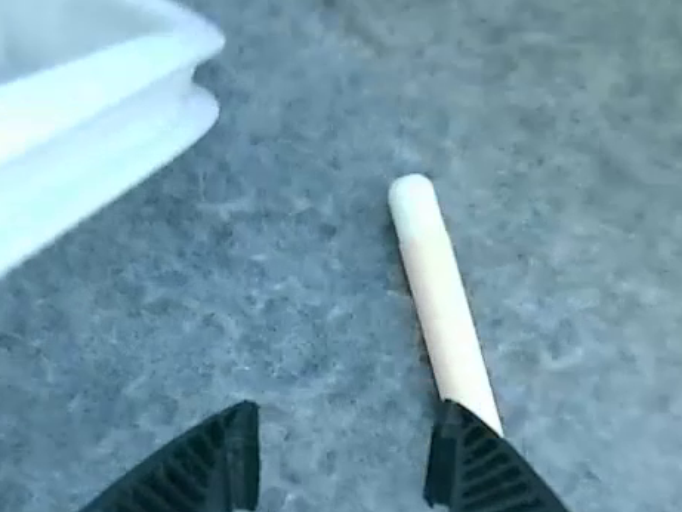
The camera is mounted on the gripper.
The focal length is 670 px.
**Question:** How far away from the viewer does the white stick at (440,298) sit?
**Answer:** The white stick at (440,298) sits about 16.1cm away.

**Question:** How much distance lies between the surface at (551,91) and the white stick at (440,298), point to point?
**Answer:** ~6.1cm

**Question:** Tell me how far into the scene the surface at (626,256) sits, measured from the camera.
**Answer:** Its depth is about 17.3cm.

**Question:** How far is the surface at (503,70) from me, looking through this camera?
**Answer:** Approximately 17.5cm.

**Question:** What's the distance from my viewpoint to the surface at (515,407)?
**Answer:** Its depth is about 16.8cm.

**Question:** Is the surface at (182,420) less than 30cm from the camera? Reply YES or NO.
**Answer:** YES

